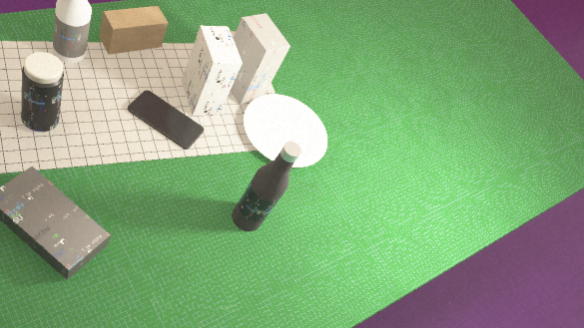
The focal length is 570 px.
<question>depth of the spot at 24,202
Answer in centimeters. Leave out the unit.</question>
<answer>88.1</answer>
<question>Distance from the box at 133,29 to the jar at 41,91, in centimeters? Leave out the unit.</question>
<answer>28.6</answer>
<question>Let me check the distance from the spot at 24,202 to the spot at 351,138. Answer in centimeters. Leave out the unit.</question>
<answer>71.1</answer>
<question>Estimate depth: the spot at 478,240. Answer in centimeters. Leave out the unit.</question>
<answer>127.6</answer>
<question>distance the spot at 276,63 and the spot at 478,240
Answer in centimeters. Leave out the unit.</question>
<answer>60.1</answer>
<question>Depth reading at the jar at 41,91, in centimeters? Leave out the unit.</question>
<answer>91.1</answer>
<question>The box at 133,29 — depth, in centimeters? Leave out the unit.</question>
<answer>113.7</answer>
